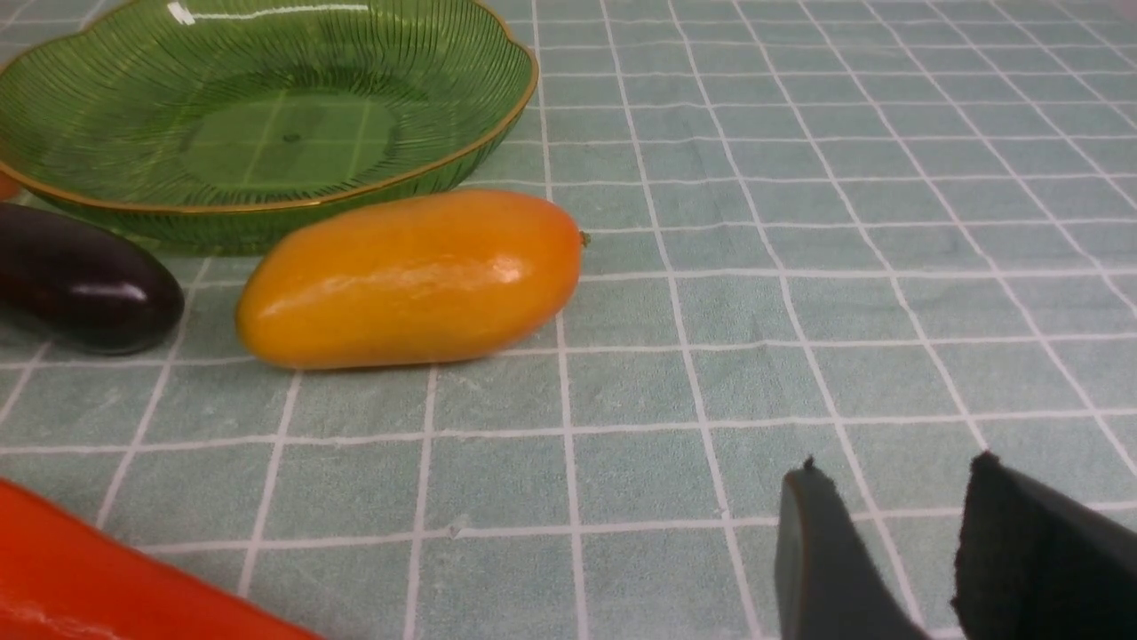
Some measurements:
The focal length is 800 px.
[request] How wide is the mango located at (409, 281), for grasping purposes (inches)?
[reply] 2.3 inches
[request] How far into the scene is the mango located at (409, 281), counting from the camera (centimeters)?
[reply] 26.0 centimeters
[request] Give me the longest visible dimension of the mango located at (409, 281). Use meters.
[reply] 0.113 meters
